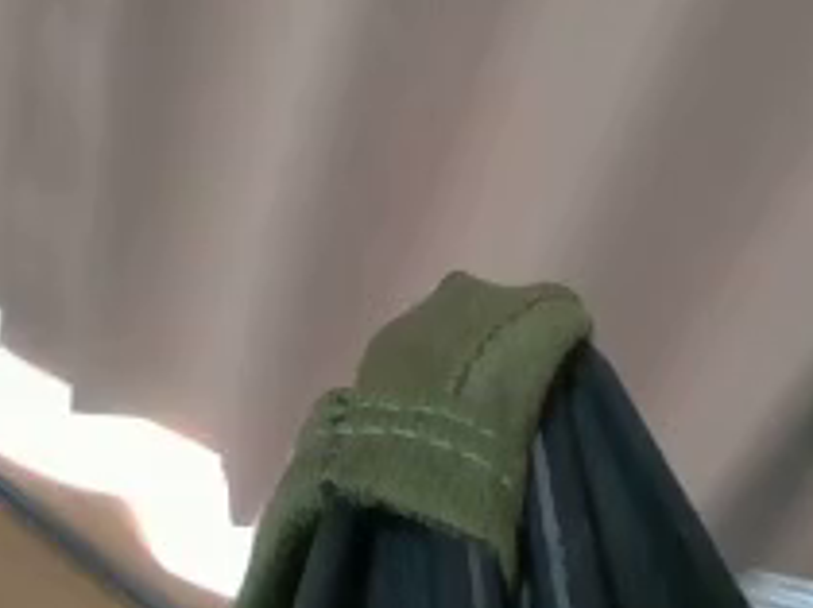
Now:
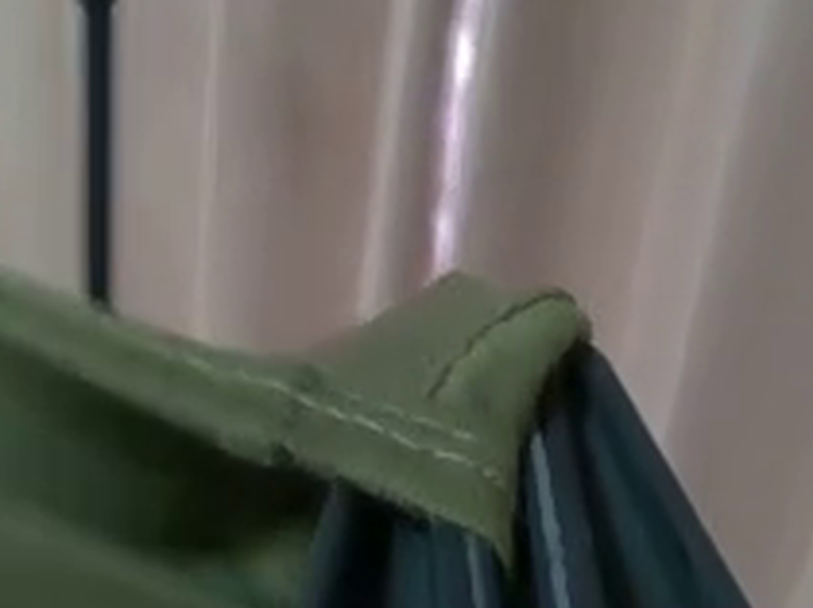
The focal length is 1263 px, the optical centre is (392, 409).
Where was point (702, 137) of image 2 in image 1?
out of view
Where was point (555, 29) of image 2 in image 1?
out of view
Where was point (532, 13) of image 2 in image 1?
out of view
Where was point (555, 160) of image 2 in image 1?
out of view
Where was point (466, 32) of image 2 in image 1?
out of view
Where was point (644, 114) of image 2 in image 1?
out of view
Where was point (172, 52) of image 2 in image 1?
out of view
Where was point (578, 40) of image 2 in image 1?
out of view
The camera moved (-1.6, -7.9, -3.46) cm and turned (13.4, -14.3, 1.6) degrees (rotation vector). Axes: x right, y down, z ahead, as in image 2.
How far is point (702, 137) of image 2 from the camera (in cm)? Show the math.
Match in image 1: out of view, so can't triangulate
Estimated depth ~ 70.5 cm
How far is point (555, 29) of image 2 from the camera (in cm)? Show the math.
Match in image 1: out of view, so can't triangulate
Estimated depth ~ 68.3 cm
